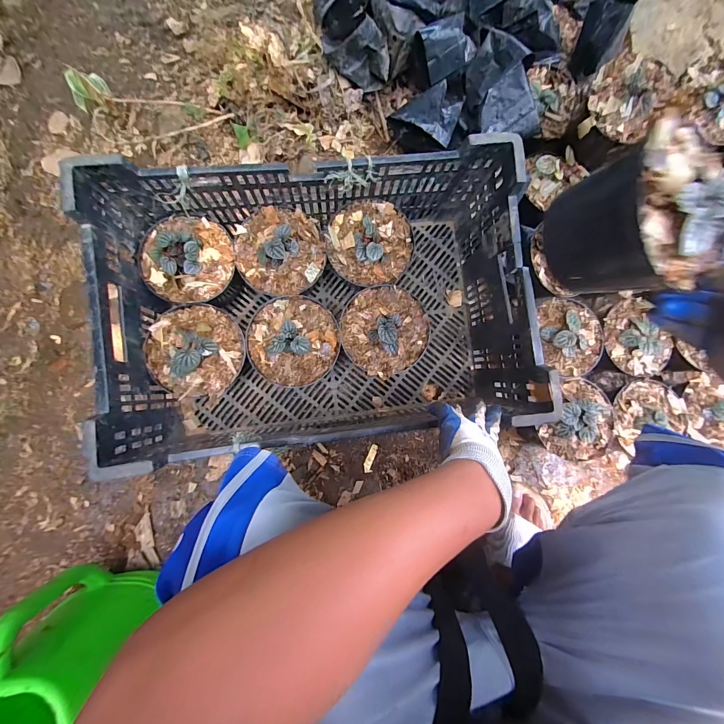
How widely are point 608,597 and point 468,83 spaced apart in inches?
33.44

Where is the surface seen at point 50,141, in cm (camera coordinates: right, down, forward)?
(-65.0, -46.1, 68.8)

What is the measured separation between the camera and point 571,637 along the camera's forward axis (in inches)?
12.00

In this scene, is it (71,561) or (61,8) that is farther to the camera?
(61,8)

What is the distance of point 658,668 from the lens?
0.27 meters

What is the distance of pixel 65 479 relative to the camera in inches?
22.49

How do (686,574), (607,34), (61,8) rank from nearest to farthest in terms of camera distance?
(686,574)
(607,34)
(61,8)

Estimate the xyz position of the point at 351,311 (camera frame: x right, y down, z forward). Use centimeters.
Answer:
(-1.8, -8.2, 53.7)

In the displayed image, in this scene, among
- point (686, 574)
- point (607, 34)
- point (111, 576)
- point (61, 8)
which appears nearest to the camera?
point (686, 574)

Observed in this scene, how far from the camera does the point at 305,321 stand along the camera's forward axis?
1.729 ft

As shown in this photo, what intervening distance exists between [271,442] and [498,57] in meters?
0.78

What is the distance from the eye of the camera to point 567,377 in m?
0.59

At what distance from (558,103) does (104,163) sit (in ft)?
2.52

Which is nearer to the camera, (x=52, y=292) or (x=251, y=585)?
(x=251, y=585)

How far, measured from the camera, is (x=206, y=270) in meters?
0.52

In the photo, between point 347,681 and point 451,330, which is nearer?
point 347,681

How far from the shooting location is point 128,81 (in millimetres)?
706

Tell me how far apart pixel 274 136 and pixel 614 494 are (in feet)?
2.55

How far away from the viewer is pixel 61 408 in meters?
0.61

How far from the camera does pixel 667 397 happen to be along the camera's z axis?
1.967 feet

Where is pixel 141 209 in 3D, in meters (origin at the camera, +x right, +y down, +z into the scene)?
(-0.336, -0.232, 0.501)

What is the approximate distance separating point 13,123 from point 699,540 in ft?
4.15

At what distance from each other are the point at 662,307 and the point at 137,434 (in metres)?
0.64
